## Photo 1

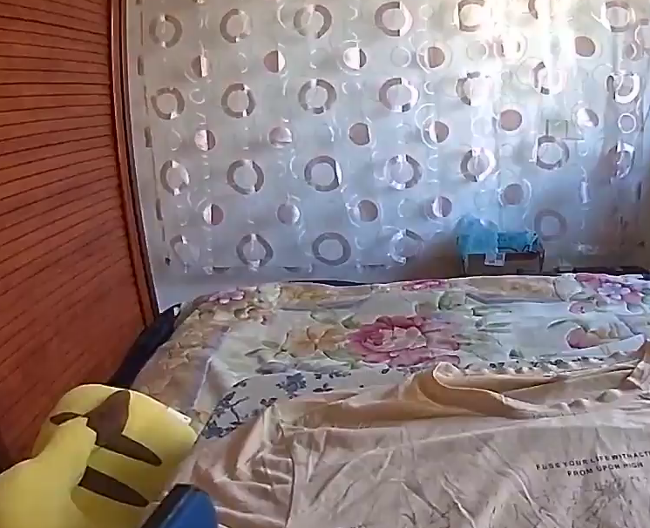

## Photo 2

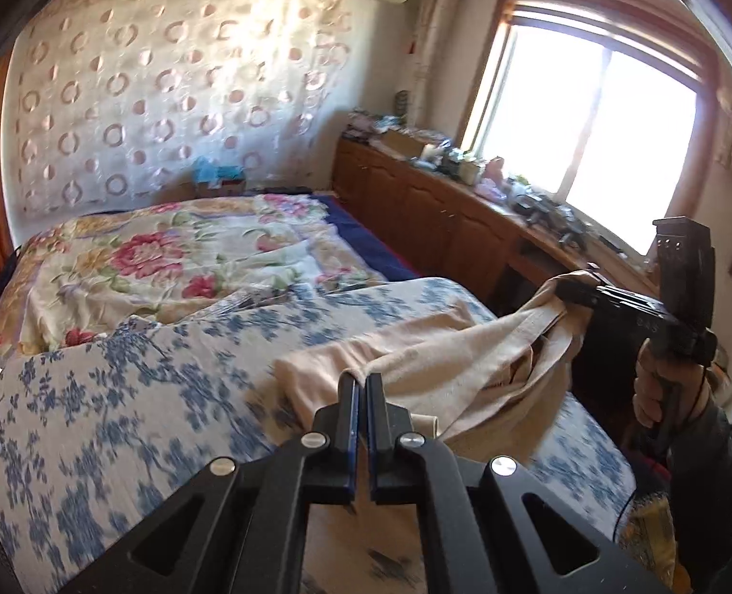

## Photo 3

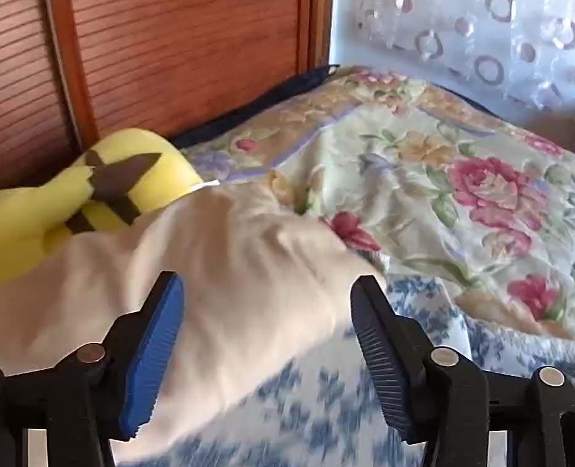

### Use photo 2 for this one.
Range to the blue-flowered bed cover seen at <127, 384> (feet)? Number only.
0.6

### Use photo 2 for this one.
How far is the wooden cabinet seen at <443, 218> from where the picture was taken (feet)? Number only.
4.8

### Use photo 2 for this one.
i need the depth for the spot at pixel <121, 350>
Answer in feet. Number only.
0.7

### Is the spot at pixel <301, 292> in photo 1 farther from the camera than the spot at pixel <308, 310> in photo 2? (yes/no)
Yes

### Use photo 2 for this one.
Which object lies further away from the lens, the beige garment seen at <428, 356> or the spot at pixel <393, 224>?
spot at pixel <393, 224>

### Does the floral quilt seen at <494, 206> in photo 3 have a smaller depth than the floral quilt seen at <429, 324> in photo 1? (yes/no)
Yes

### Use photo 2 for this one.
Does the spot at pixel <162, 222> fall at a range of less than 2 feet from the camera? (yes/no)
No

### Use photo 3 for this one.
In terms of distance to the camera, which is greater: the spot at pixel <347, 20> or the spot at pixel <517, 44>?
spot at pixel <347, 20>

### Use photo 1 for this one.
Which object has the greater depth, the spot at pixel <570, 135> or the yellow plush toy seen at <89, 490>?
spot at pixel <570, 135>

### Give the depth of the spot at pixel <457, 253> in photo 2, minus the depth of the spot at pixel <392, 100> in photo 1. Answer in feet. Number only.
-2.1

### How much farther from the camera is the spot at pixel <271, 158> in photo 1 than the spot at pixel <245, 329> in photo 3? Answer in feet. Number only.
6.5

